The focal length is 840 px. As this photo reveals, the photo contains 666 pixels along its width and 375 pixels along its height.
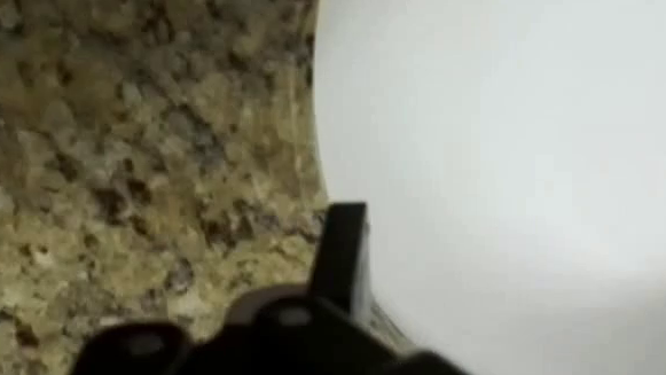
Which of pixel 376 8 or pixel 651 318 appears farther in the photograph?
pixel 651 318

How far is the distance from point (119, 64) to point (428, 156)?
0.312 ft

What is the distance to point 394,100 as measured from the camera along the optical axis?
255 millimetres

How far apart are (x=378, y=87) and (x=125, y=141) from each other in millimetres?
77

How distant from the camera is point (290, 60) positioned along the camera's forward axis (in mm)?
249

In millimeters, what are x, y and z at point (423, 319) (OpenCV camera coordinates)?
(32, 45, 291)

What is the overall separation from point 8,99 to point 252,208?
76 millimetres

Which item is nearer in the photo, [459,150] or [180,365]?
[180,365]

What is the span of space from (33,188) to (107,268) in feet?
0.111

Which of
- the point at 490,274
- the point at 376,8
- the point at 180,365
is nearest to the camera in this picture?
the point at 180,365

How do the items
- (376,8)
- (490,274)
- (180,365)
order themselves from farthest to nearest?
(490,274), (376,8), (180,365)

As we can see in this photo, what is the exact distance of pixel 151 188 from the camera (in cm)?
26.7

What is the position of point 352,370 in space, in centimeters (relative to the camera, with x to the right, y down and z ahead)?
(0.3, 2.2, 10.1)

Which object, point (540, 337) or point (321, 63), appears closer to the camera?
point (321, 63)

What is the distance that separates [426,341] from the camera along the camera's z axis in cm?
29.6

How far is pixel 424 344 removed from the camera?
29.6 cm

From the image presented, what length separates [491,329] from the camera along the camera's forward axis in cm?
29.5

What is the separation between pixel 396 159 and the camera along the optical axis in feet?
0.866

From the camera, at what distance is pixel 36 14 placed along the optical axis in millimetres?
243

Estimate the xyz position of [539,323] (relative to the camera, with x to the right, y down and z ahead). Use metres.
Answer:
(0.074, 0.049, 0.299)

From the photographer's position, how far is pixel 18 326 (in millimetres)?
289

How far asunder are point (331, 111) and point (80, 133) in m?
0.073

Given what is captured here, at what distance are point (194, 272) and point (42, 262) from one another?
46 millimetres
